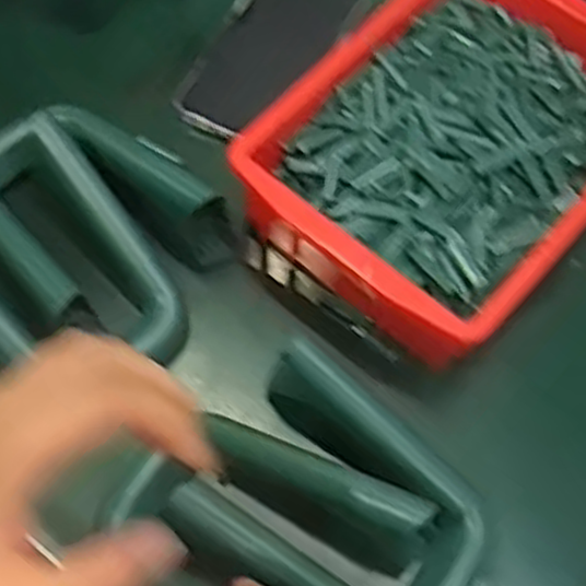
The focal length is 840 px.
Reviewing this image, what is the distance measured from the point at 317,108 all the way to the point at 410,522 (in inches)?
10.31

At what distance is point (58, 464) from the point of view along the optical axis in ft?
0.93

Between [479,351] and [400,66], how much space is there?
0.687ft

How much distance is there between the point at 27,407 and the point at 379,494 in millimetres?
199

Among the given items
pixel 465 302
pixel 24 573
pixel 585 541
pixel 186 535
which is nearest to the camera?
pixel 24 573

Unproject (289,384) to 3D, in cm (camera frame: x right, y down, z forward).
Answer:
(-0.2, 5.5, 49.8)

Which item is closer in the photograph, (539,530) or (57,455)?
(57,455)

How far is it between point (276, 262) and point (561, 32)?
24.5 centimetres

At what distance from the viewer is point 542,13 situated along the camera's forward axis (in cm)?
58.2

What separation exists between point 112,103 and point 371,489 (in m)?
0.34

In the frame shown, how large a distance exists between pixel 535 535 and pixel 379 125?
30.1 cm

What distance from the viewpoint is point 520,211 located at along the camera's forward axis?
0.52m

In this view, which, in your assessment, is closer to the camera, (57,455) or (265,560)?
(57,455)

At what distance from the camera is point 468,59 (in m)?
0.57

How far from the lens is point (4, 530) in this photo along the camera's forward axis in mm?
277

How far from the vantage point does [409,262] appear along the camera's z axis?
1.640 ft

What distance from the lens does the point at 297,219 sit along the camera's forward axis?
47.5cm

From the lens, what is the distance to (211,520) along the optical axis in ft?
1.41

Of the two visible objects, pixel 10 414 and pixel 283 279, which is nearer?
pixel 10 414

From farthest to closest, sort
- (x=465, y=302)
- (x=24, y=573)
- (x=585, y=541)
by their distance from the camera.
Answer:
(x=585, y=541), (x=465, y=302), (x=24, y=573)

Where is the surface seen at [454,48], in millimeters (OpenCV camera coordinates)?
(106, -160, 576)

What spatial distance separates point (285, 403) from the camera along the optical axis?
49.8cm

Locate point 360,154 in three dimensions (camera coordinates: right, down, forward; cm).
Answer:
(4.1, -8.4, 52.7)
